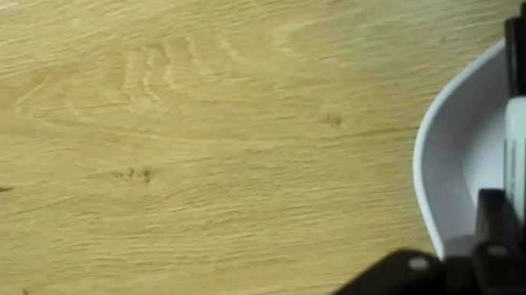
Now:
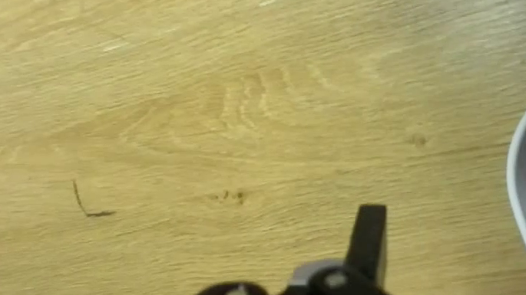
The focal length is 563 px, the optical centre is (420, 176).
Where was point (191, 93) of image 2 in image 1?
[89, 61]
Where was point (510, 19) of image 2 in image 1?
out of view
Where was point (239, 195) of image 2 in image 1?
[146, 173]
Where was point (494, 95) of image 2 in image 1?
[412, 74]
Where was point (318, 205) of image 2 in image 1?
[230, 186]
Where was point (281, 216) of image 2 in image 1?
[191, 197]
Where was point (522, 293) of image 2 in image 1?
hidden
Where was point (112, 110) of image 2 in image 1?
[3, 77]
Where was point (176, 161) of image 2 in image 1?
[77, 135]
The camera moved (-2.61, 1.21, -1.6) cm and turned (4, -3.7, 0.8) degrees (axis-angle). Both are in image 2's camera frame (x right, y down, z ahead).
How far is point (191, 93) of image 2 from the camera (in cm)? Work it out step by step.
Match in image 1: (89, 61)
Lens distortion: small
With the camera's turn undone = (89, 61) rotated by (-4, 3.7, -0.8) degrees = (138, 109)
Disparity in x = 138 - 191 = -53 px
Pixels from centre = 138 - 420 = -282 px
Depth = (focal length * move right - pixels from centre * move ahead) / disparity = (563 * (-2.61) - (-282) * (-1.6)) / (-53) = (-1469.43 - 451.2) / (-53) = -1920.63 / (-53) = 36.2 cm
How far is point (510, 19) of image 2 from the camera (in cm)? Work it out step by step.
Match in image 1: out of view, so can't triangulate
Depth: about 29.7 cm
